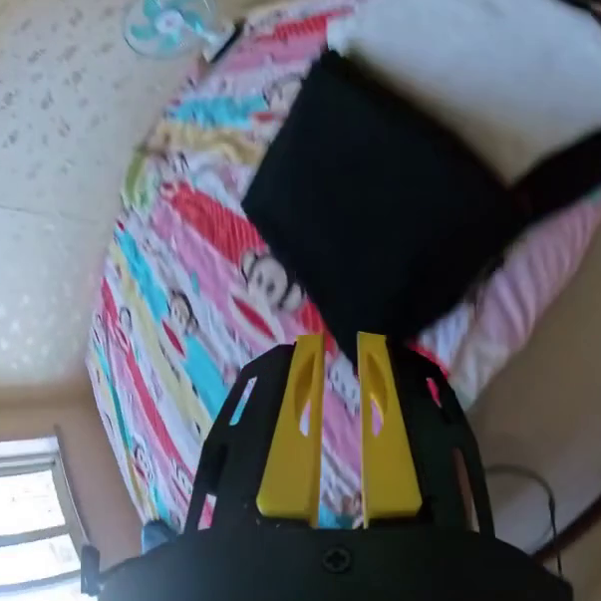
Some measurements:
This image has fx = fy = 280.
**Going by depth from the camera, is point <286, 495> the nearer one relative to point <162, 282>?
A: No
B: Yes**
B: Yes

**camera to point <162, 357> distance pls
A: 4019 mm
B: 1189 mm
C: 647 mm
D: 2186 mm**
C: 647 mm

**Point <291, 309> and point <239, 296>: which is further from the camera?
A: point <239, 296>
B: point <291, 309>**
A: point <239, 296>

